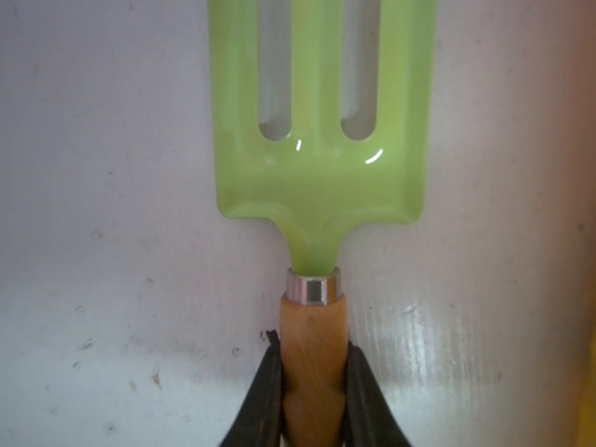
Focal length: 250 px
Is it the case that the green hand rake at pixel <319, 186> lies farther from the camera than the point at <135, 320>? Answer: no
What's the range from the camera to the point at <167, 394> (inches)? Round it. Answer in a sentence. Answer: Along the camera's viewing axis, the point at <167, 394> is 4 in out.
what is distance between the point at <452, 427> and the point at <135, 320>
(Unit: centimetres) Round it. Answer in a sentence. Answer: The distance separating the point at <452, 427> and the point at <135, 320> is roughly 14 cm.
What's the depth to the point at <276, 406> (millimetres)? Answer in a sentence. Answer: The point at <276, 406> sits 70 mm from the camera.
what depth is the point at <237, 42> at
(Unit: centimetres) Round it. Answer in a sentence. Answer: The estimated depth of the point at <237, 42> from the camera is 9 cm.
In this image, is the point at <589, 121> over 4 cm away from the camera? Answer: yes
